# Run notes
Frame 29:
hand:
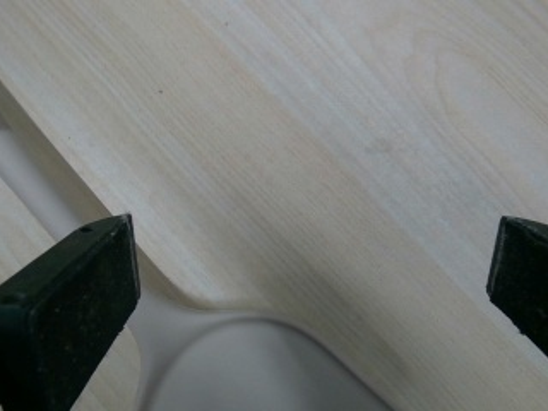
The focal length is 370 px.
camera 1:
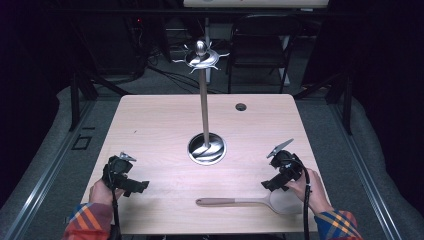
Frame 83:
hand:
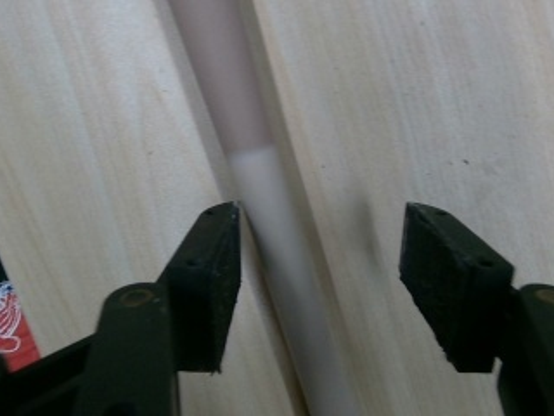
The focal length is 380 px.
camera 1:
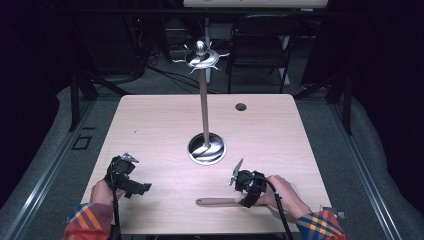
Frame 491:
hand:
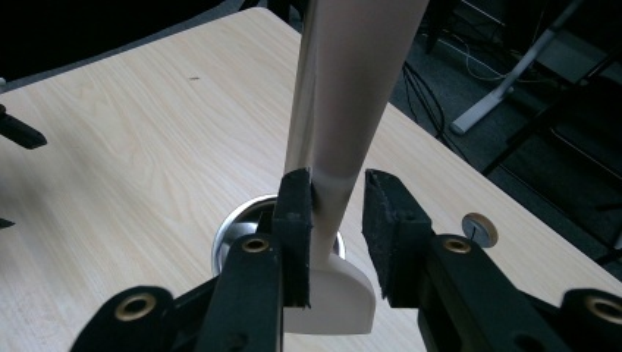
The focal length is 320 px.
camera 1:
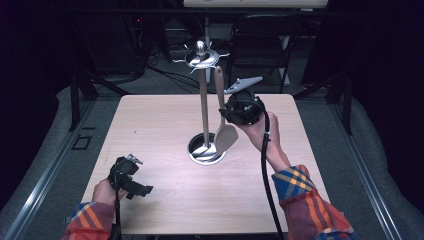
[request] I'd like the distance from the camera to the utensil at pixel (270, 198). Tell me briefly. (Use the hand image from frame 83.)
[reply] Depth: 4.4 inches.
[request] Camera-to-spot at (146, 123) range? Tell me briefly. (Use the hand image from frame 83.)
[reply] Estimated at 4.7 inches.
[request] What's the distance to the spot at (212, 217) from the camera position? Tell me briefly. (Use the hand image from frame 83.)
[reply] The depth is 3.6 inches.
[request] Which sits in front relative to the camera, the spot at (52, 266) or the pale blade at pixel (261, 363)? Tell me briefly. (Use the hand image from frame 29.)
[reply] The spot at (52, 266) is the nearer one.
